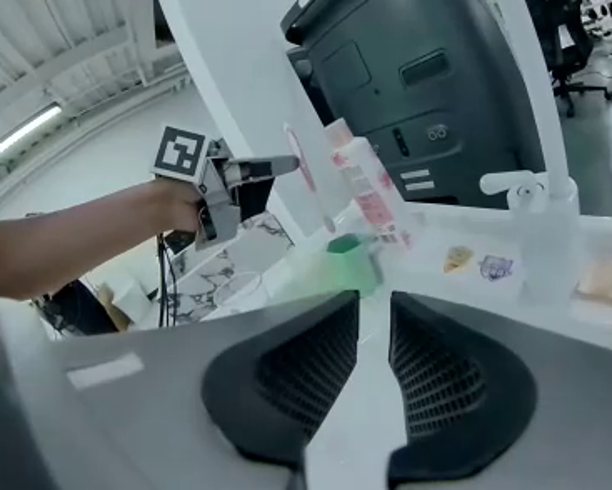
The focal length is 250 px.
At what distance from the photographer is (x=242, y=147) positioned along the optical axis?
694 mm

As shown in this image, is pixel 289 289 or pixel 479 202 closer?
pixel 289 289

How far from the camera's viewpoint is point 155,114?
3.395 meters

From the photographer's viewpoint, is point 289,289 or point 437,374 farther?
point 289,289

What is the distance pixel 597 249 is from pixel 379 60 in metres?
0.589

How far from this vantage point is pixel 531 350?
0.055 m

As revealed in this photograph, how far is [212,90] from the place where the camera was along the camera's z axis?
621 mm

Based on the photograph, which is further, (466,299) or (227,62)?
(227,62)

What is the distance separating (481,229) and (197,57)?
78.1cm

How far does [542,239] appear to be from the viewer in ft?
0.456

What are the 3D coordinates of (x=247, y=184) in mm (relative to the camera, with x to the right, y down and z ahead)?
(-83, -82, 353)

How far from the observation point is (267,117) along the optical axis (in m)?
0.653

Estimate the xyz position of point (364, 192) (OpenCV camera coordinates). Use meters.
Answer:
(0.077, -0.070, 0.330)

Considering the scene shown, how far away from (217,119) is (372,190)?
25.55 inches

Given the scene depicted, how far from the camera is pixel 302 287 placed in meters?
0.442

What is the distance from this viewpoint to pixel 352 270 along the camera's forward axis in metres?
0.394

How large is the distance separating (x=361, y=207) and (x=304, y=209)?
404mm

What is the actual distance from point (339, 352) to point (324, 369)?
0.036ft

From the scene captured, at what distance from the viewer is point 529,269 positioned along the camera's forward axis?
16.9 cm

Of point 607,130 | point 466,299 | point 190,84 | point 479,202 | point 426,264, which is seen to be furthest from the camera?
point 190,84

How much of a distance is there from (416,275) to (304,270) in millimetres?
209

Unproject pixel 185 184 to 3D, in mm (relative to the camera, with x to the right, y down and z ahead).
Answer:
(-148, -67, 303)

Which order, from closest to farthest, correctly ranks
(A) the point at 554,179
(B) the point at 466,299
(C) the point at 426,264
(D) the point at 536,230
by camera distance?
(A) the point at 554,179 → (D) the point at 536,230 → (B) the point at 466,299 → (C) the point at 426,264
